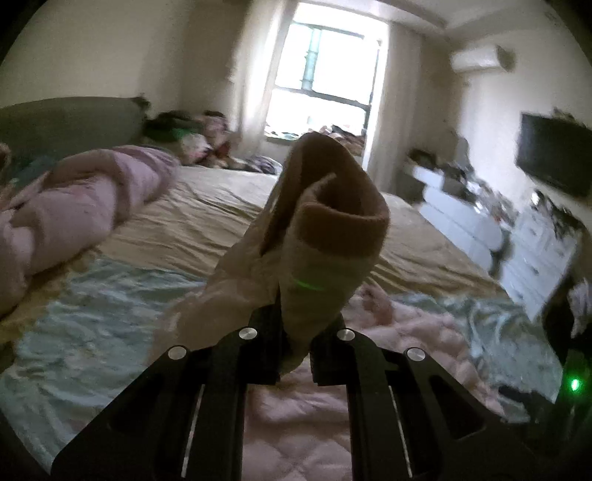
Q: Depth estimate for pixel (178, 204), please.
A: About 91 centimeters.
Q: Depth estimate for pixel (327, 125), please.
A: About 271 centimeters.
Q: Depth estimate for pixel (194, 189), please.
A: About 113 centimeters.
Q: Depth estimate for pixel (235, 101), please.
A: About 210 centimeters.
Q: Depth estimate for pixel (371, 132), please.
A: About 239 centimeters.
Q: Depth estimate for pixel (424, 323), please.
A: About 40 centimeters.
